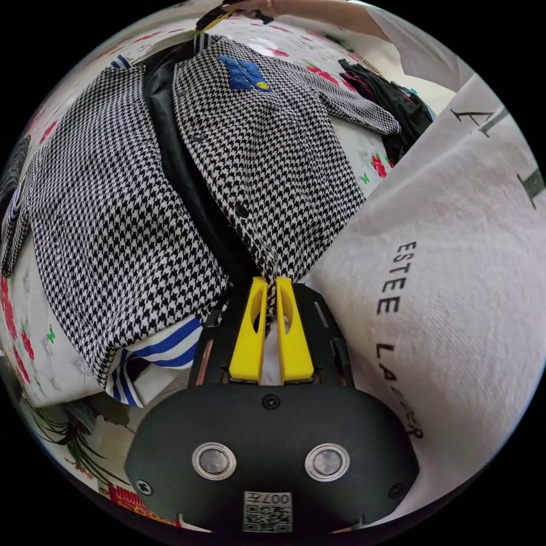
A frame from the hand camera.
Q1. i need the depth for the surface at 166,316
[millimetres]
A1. 147 mm

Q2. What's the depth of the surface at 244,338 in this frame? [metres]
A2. 0.075 m

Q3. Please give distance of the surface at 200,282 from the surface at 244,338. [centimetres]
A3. 13.4 cm

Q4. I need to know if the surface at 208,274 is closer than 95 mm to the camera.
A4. no

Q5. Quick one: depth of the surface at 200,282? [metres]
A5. 0.182 m

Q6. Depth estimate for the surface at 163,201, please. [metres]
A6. 0.148 m

